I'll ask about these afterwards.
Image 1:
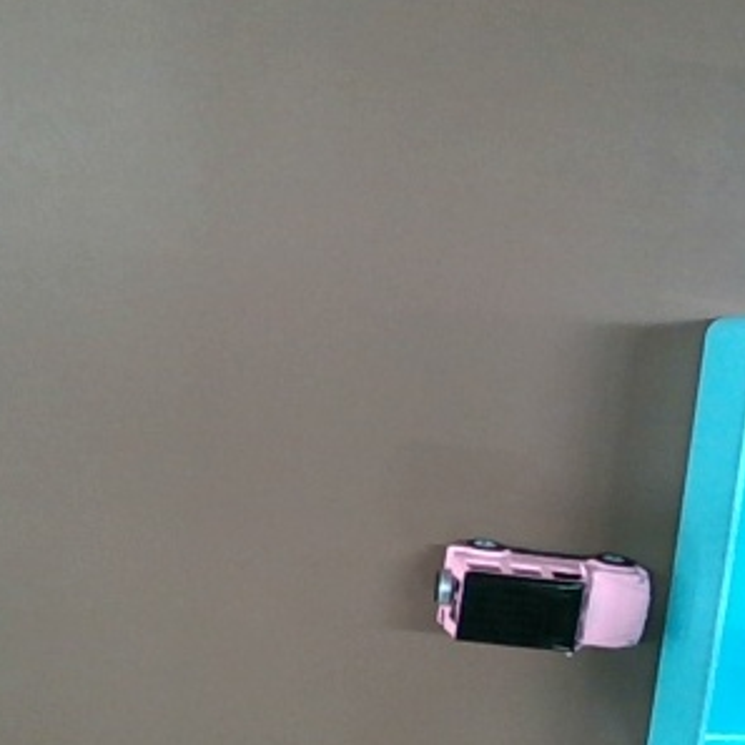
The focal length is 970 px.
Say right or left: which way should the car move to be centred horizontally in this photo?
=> Left
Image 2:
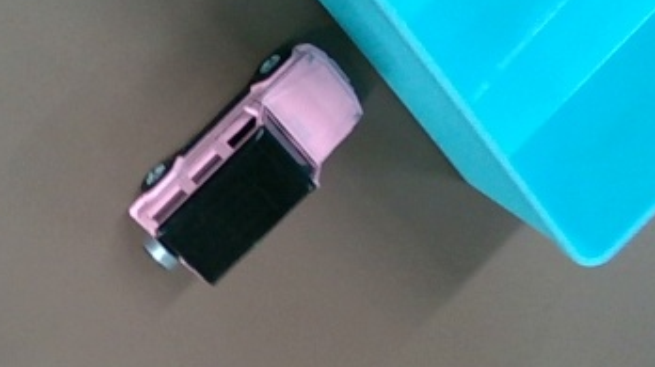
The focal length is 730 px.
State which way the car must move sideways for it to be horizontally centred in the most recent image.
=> Right
